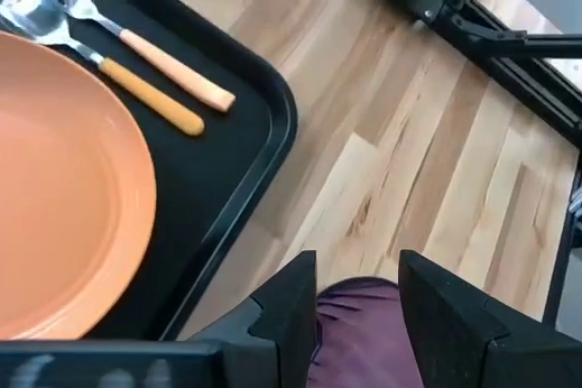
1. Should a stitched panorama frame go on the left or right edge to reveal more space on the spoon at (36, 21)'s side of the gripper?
Left.
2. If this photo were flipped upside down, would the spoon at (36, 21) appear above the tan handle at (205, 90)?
No.
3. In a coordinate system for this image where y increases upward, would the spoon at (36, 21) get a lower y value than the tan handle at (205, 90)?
No.
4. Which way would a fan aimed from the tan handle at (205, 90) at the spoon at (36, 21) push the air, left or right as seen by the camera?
Left.
